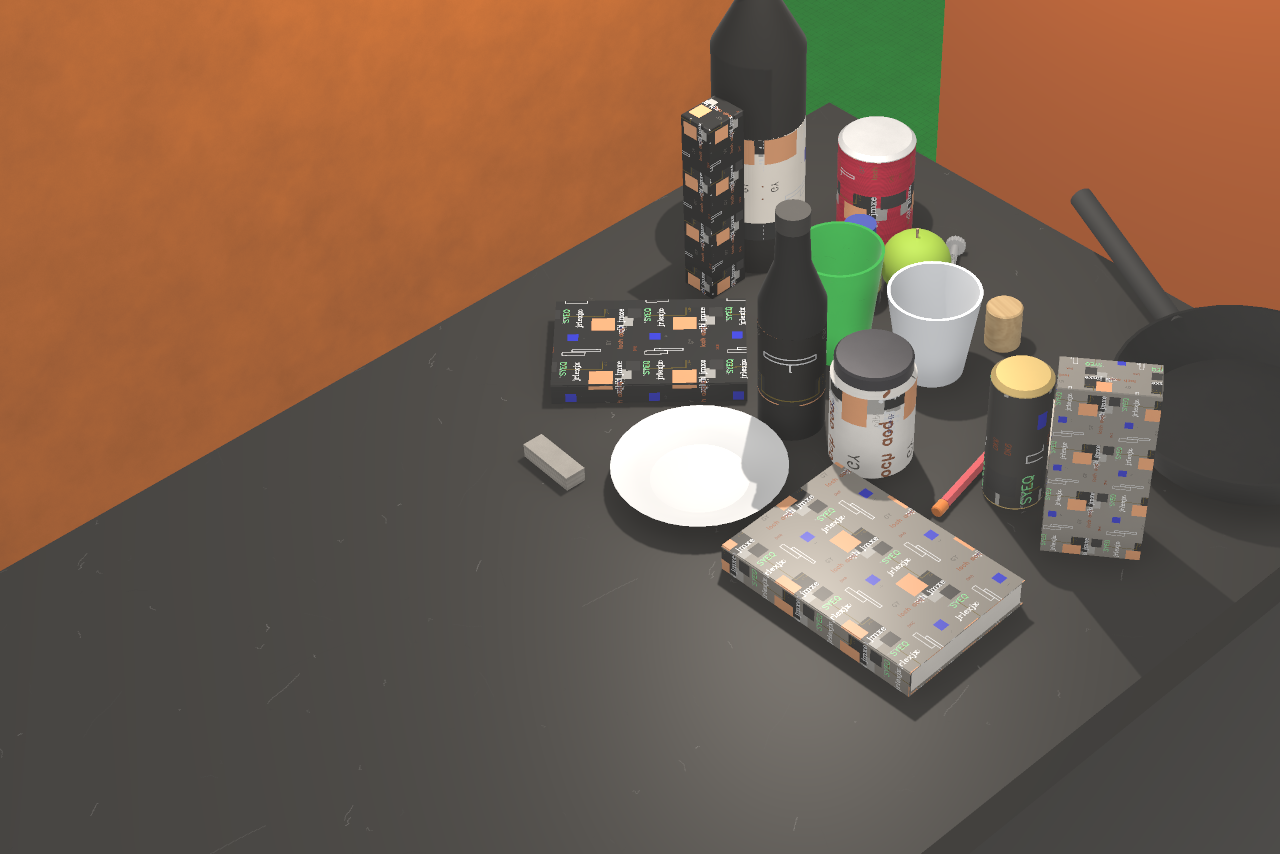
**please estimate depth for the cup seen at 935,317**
around 2.2m

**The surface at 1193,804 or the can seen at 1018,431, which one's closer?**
the surface at 1193,804

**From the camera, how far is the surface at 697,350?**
around 2.2m

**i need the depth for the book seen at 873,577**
around 2.0m

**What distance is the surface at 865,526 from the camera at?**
around 2.0m

